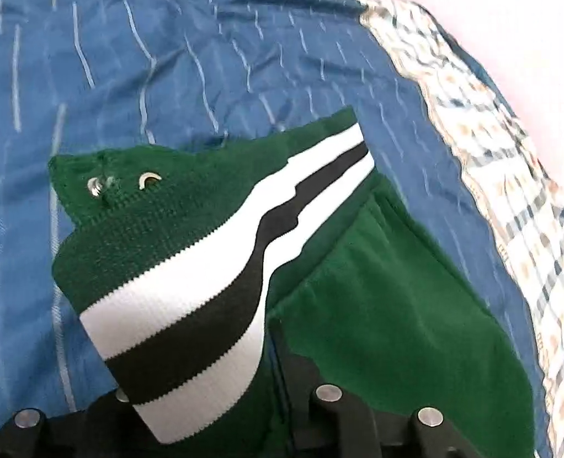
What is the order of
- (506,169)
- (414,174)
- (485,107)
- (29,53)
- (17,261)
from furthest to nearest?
(485,107), (506,169), (414,174), (29,53), (17,261)

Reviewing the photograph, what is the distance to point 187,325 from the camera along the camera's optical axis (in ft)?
0.19

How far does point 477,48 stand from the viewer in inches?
37.63

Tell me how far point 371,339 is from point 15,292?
0.19 meters

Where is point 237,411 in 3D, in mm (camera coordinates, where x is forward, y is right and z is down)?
(65, -8, 39)

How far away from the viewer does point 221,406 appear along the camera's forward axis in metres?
0.06

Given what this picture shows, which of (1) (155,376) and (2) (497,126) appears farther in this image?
(2) (497,126)

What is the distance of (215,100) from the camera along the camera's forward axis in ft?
0.93

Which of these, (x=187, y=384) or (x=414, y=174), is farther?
(x=414, y=174)

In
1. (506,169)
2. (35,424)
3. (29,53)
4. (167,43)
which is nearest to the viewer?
(35,424)

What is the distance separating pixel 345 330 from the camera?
0.527 ft

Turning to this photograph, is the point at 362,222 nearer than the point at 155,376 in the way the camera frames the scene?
No

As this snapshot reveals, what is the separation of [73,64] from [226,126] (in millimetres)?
153

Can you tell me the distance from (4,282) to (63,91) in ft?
0.54

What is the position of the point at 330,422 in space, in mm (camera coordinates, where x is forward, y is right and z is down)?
(68, 13, 44)

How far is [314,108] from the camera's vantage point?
13.67 inches

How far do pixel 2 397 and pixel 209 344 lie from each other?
151 millimetres

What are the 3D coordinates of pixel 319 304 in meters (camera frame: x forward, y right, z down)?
(0.163, 0.019, 0.036)

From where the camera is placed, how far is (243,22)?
1.265 feet

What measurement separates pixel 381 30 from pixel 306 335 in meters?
0.70

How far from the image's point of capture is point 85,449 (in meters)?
0.05

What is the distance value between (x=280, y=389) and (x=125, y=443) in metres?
0.04

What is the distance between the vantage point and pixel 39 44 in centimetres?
22.6
